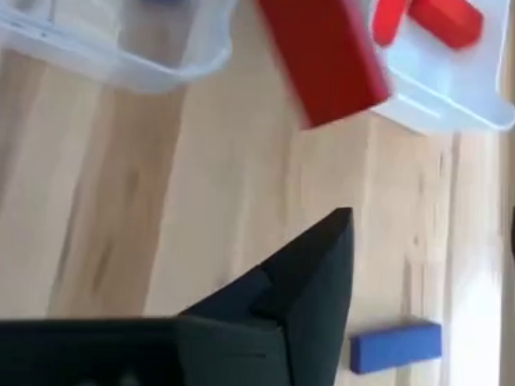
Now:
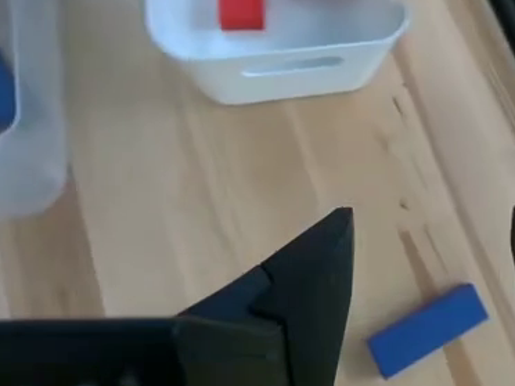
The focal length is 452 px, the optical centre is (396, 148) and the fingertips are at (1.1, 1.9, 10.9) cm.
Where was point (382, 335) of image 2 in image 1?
[369, 338]
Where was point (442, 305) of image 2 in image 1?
[414, 331]
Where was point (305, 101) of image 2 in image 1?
[385, 122]
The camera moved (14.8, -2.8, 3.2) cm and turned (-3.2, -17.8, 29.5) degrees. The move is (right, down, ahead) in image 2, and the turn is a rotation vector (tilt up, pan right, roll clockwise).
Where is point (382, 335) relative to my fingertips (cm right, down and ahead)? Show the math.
In image 1: (369, 338)
Lens distortion: small
With the camera's turn undone = (369, 338) rotated by (3.2, 17.8, -29.5) degrees = (601, 272)
Parallax in x = 601 - 382 = 219 px
Pixels from centre = 601 - 396 = 205 px
Depth = (focal length × move right - pixels from centre × move ahead) / parallax = (452 × 14.8 - 205 × 3.2) / 219 = (6689.6 - 656) / 219 = 6033.6 / 219 = 27.6 cm
Right of the camera = (x - centre x) × depth / focal length = (382 - 396) × 27.6 / 452 = -0.9 cm
Down from the camera = (y - centre y) × depth / focal length = (335 - 148) × 27.6 / 452 = 11.4 cm
From the fingertips = (right, down, depth) - fingertips = (-0.9, 11.4, 27.6) - (1.1, 1.9, 10.9) = (-2.0, 9.5, 16.7) cm
Between the fingers? no
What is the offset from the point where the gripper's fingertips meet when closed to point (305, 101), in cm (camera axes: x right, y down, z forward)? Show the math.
In image 1: (385, 122)
Lens distortion: small
With the camera's turn undone = (385, 122) rotated by (3.2, 17.8, -29.5) degrees = (504, 69)
Parallax in x = 504 - 305 = 199 px
Pixels from centre = 504 - 396 = 108 px
Depth = (focal length × move right - pixels from centre × move ahead) / parallax = (452 × 14.8 - 108 × 3.2) / 199 = (6689.6 - 345.6) / 199 = 6344 / 199 = 31.9 cm
Right of the camera = (x - centre x) × depth / focal length = (305 - 396) × 31.9 / 452 = -6.4 cm
Down from the camera = (y - centre y) × depth / focal length = (101 - 148) × 31.9 / 452 = -3.3 cm
From the fingertips = (right, down, depth) - fingertips = (-6.4, -3.3, 31.9) - (1.1, 1.9, 10.9) = (-7.5, -5.2, 21.0) cm
Between the fingers? no
